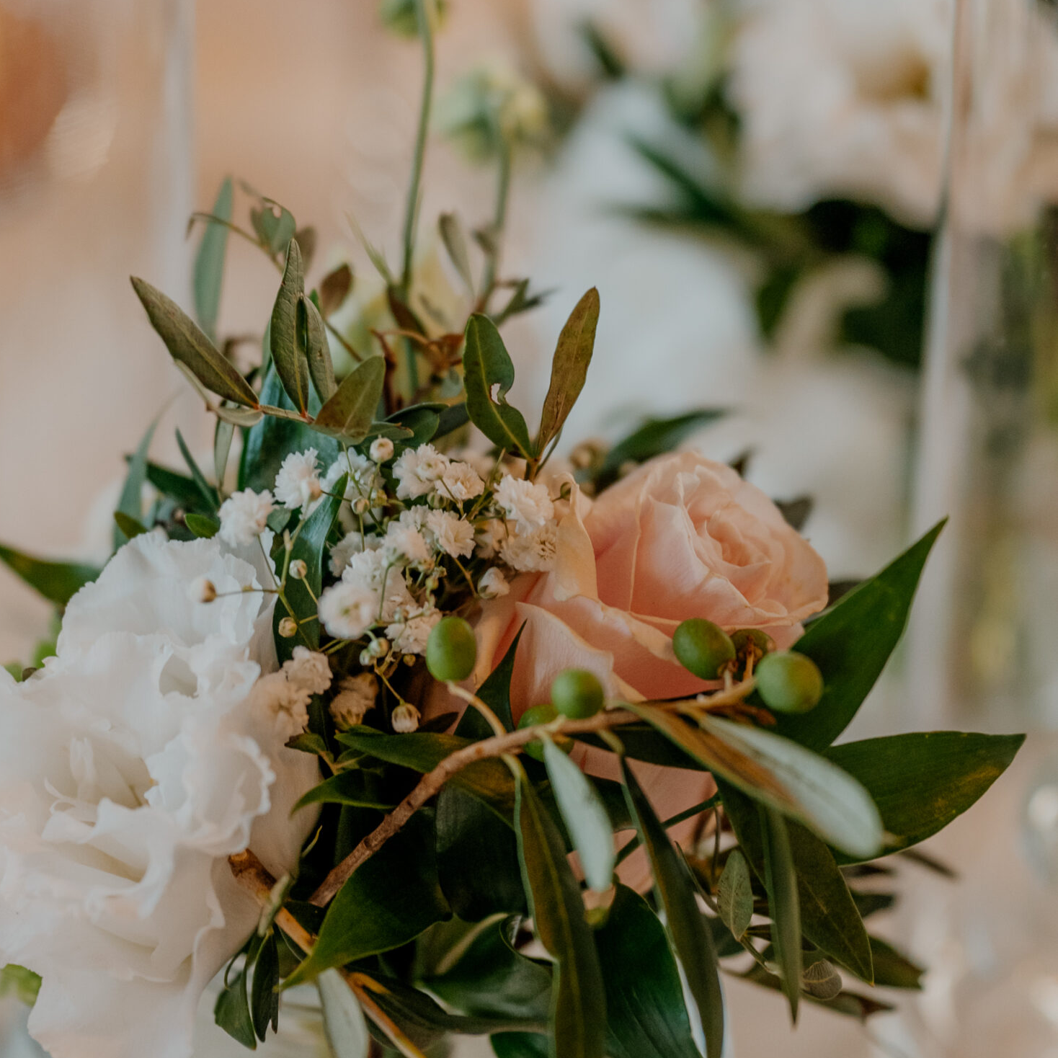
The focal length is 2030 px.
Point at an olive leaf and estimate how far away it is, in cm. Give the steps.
Position in the image: (568, 369)
Endpoints: (542, 453), (594, 290)
Apparent span = √((594 - 542)² + (453 - 290)²) = 171 px
Actual span ≈ 2.4 cm
Depth = focal length · actual span / apparent span = 2030 · 2.4 / 171 = 28.5 cm
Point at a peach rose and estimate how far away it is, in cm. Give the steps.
Position in the image: (653, 583)
Endpoints: (479, 656), (789, 527)
Apparent span = √((789 - 479)² + (656 - 527)²) = 336 px
Actual span ≈ 4.7 cm
Depth = focal length · actual span / apparent span = 2030 · 4.7 / 336 = 28.4 cm
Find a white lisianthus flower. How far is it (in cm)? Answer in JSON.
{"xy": [119, 809], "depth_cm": 26.3}
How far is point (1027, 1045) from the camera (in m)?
0.407
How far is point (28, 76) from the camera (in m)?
0.407
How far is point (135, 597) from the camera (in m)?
0.284
